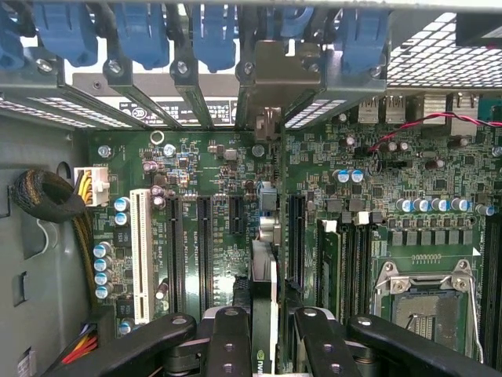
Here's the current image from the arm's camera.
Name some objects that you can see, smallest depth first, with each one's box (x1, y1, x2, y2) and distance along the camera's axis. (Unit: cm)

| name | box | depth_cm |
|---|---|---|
| blue plastic clip | [113, 3, 169, 70] | 7.8 |
| blue plastic clip | [33, 2, 98, 67] | 7.9 |
| blue plastic clip | [339, 9, 389, 75] | 8.3 |
| blue plastic clip | [192, 5, 236, 73] | 8.3 |
| blue plastic clip | [281, 6, 314, 38] | 8.5 |
| white power connector | [74, 167, 110, 207] | 18.5 |
| red and black wire | [369, 112, 502, 152] | 18.6 |
| white PCI slot | [129, 189, 155, 324] | 19.2 |
| blue silver capacitor | [114, 197, 130, 212] | 19.7 |
| blue silver capacitor | [93, 241, 111, 258] | 19.9 |
| blue silver capacitor | [94, 269, 111, 285] | 19.9 |
| blue silver capacitor | [95, 283, 113, 299] | 20.0 |
| black PCIe slot | [228, 196, 245, 235] | 20.7 |
| black PCIe slot | [197, 196, 213, 318] | 20.7 |
| black PCIe slot | [166, 197, 185, 312] | 20.8 |
| black PCIe slot | [289, 195, 306, 288] | 20.8 |
| green computer motherboard | [89, 121, 502, 357] | 21.6 |
| black PCIe slot | [480, 214, 502, 372] | 22.4 |

